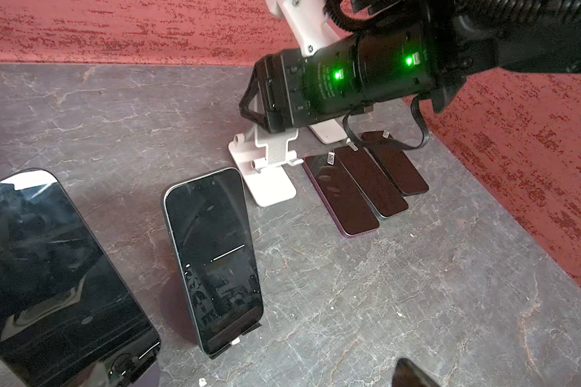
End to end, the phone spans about 6 inches.
